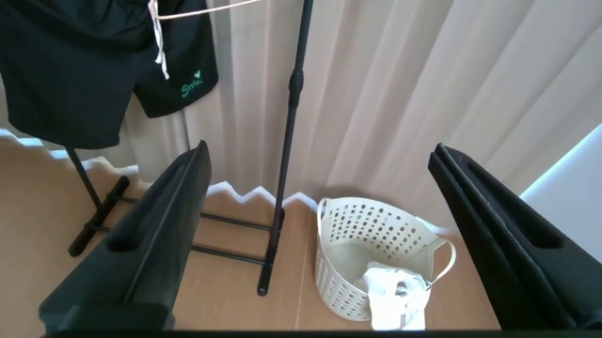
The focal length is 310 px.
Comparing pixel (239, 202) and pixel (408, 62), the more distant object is pixel (239, 202).
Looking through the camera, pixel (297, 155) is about 50.5 inches away.
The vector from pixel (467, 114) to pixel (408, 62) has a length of 11.5 inches.
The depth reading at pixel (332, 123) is 44.7 inches.
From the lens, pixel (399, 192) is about 53.1 inches away.
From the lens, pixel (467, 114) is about 39.4 inches away.
